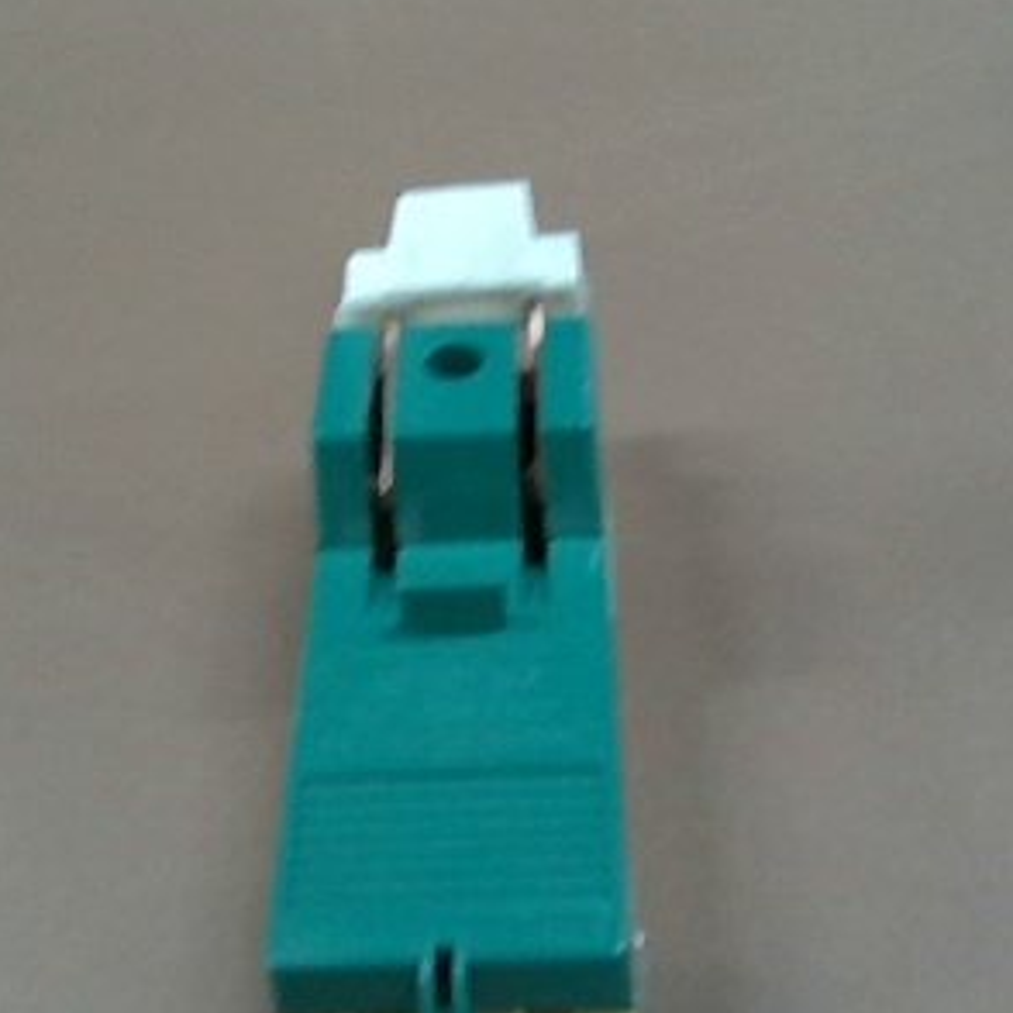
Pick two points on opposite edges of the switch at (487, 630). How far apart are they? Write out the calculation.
Actual span ~ 4.3 cm
Endpoints: (308, 630), (615, 630)
Apparent span = 615 - 308 = 307 px
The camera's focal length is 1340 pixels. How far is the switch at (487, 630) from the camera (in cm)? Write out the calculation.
Distance = focal length * actual span / apparent span = 1340 * 4.3 / 307 = 18.8 cm
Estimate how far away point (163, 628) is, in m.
0.232
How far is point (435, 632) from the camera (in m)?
0.187
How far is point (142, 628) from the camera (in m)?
0.232
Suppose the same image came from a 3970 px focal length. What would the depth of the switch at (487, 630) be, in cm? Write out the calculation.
Distance = focal length * actual span / apparent span = 3970 * 4.3 / 307 = 55.6 cm
